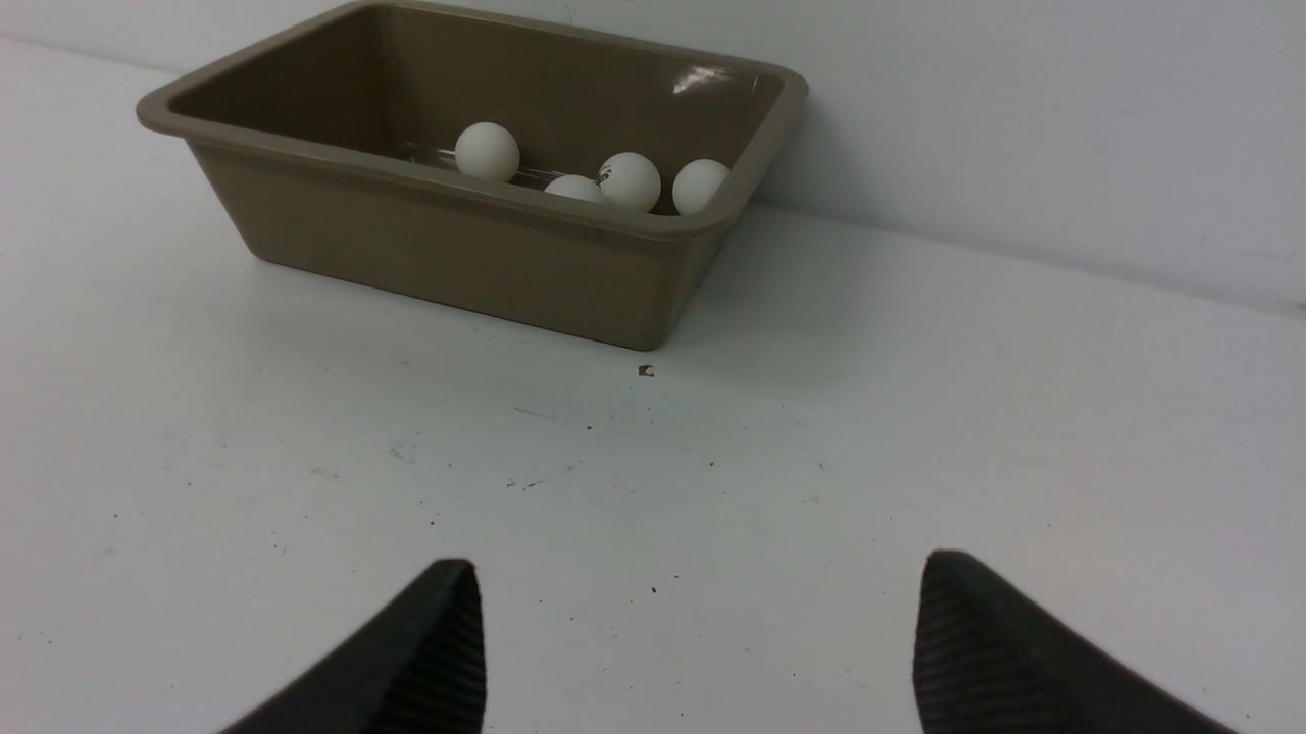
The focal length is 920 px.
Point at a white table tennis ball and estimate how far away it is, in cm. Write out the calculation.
Pixel: (487, 156)
Edge pixels: (456, 143), (519, 159)
Apparent span = √((519 − 456)² + (159 − 143)²) = 65 px
True span ≈ 4.0 cm
Depth = focal length × true span / apparent span = 920 × 4.0 / 65 = 56.6 cm
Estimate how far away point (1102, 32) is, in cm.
50.8
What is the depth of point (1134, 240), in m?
0.569
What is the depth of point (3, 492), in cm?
37.4
